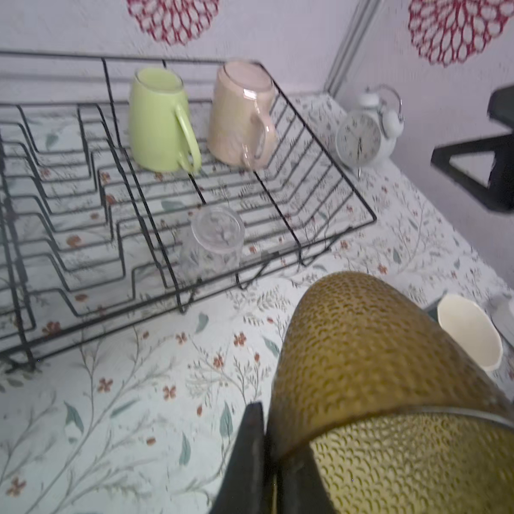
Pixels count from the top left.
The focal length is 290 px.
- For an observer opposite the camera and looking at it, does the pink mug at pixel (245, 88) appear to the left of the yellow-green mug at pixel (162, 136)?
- yes
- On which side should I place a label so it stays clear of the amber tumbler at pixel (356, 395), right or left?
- left
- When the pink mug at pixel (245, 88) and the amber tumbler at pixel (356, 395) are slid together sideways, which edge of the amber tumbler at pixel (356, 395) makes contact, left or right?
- left
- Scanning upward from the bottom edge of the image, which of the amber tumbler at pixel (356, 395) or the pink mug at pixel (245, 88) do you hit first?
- the amber tumbler
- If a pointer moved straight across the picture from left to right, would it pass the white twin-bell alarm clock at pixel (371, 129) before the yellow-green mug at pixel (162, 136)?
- no
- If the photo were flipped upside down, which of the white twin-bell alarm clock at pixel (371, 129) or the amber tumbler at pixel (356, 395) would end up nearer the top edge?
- the amber tumbler
